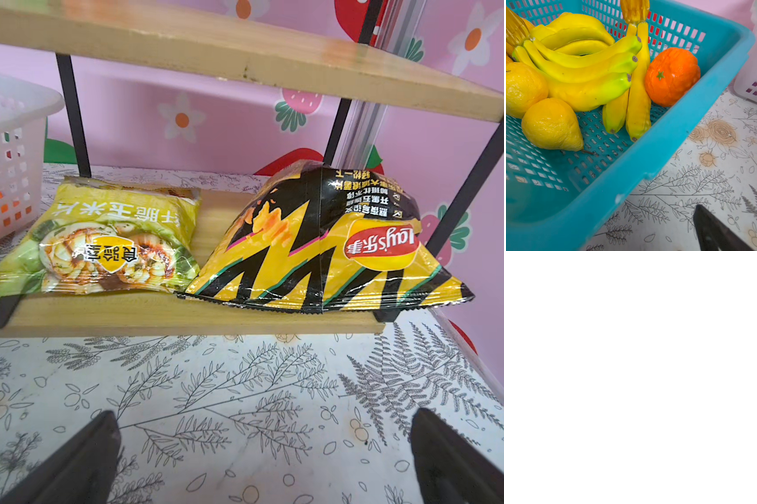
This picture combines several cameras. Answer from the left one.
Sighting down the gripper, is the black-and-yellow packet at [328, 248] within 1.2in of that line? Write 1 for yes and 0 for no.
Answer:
0
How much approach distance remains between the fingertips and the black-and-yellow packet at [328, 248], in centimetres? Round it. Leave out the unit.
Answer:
12
